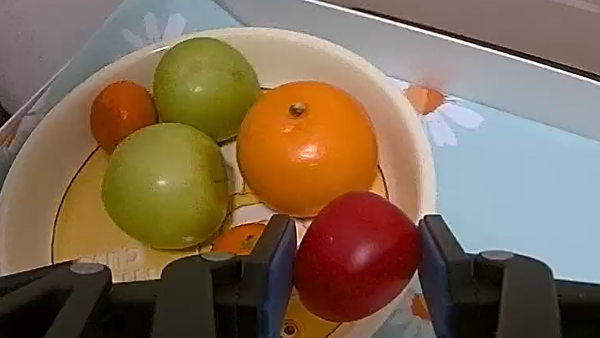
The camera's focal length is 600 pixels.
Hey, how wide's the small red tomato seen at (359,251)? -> About 1 inch.
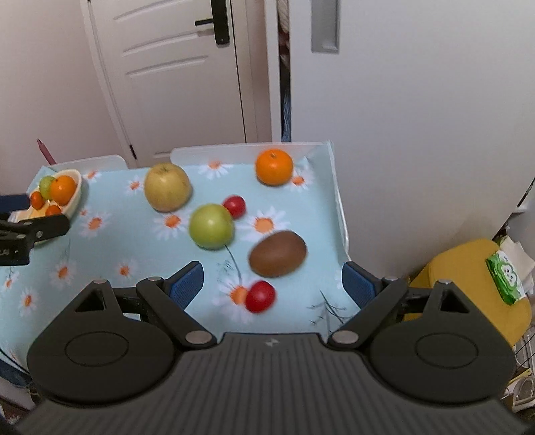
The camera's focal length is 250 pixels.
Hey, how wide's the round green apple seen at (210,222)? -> About 2 inches.
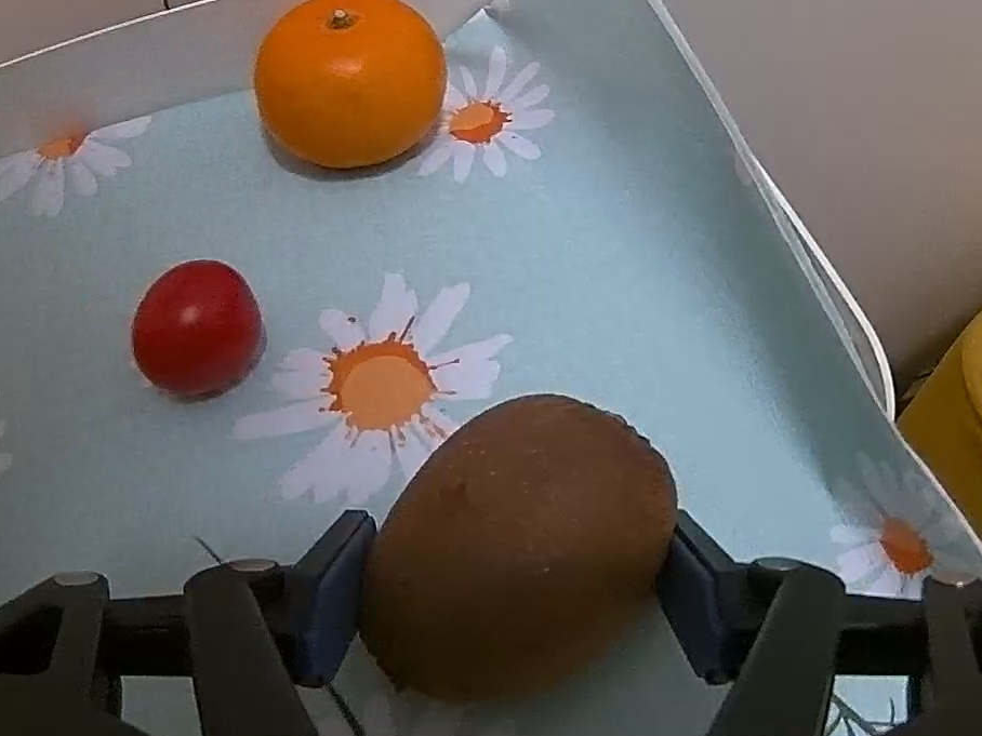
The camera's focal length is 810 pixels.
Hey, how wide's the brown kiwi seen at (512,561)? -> About 2 inches.
